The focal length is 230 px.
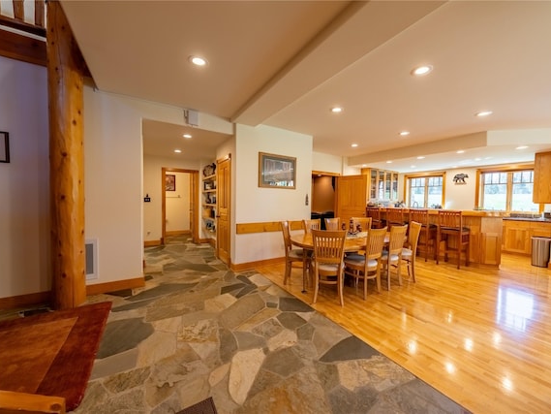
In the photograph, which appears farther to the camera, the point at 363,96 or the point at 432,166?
the point at 432,166

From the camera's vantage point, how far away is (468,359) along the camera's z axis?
5.78 feet

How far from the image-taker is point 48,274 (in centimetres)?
286

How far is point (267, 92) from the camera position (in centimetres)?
257

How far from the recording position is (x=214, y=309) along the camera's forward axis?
262cm

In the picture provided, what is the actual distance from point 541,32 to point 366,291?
2833 millimetres

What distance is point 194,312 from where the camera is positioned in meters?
2.55

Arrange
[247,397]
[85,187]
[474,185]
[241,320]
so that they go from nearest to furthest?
[247,397], [241,320], [85,187], [474,185]

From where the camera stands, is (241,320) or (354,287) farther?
(354,287)

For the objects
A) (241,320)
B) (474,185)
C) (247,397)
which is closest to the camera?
(247,397)

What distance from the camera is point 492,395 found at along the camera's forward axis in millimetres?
1443

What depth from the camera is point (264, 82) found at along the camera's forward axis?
2.55 meters

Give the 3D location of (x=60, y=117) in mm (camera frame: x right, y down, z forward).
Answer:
(-2279, -952, 2536)

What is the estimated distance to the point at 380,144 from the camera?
5019 mm

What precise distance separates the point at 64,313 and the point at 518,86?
17.9 feet

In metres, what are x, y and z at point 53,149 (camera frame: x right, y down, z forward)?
(-2.36, -0.61, 2.55)

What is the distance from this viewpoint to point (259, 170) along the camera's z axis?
399 cm

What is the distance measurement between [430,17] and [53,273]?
4.27m

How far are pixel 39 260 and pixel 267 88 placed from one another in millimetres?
3333

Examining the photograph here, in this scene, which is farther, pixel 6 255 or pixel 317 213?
pixel 317 213

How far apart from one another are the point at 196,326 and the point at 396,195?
7.24m

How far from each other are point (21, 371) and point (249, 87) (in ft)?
10.3

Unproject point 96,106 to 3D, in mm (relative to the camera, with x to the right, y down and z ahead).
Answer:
(-2226, -1262, 2954)
